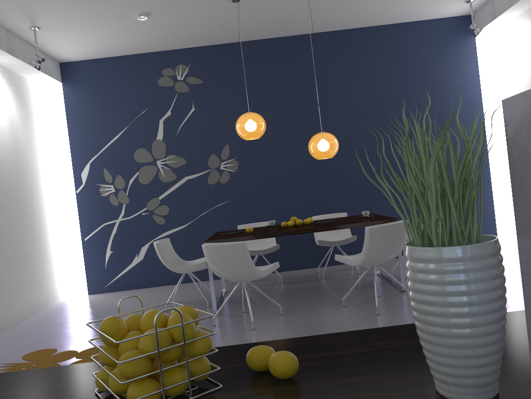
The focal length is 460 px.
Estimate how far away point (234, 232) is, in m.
5.35
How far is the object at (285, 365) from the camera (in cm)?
88.4
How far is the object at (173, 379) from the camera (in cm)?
85.1
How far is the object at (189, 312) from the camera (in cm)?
91.5
